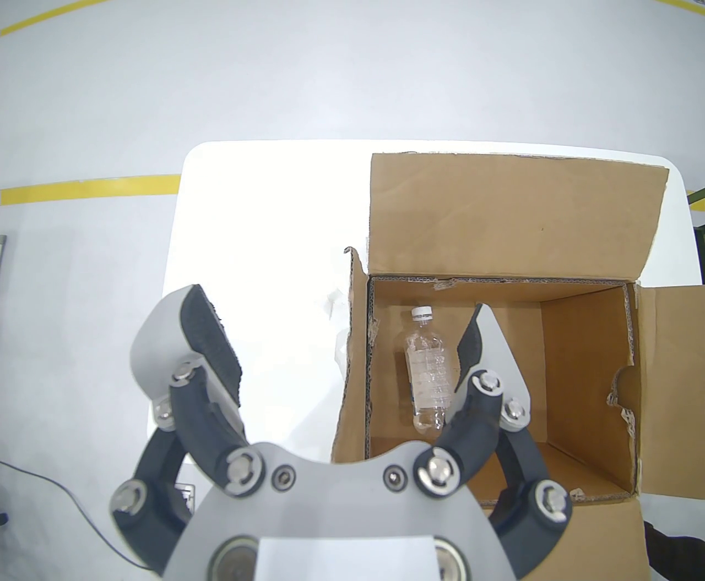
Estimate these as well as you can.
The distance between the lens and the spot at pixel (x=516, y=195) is twenty-five centimetres.
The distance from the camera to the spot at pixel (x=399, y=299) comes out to forty-three centimetres.
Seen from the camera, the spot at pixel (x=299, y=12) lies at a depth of one hundred twenty-seven centimetres.
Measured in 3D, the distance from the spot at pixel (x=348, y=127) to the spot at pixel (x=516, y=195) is one hundred twelve centimetres.
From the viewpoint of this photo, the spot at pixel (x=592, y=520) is twenty-four centimetres away.
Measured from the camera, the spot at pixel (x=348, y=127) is one hundred sixteen centimetres away.
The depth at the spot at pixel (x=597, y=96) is one hundred thirteen centimetres.
